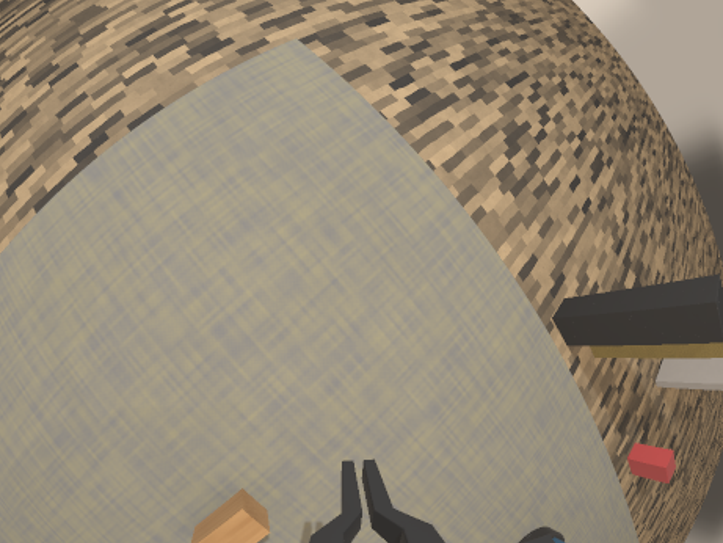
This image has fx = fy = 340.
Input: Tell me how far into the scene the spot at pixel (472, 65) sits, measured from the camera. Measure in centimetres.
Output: 140.8 centimetres
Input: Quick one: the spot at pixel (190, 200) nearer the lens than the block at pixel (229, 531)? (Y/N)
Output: N
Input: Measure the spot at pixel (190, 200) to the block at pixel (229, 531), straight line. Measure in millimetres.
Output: 229 millimetres
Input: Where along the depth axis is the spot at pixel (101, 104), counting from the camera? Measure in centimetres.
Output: 85.6 centimetres
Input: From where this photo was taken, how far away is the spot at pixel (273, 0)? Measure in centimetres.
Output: 114.9 centimetres
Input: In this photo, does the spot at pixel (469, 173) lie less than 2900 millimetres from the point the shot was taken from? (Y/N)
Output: Y
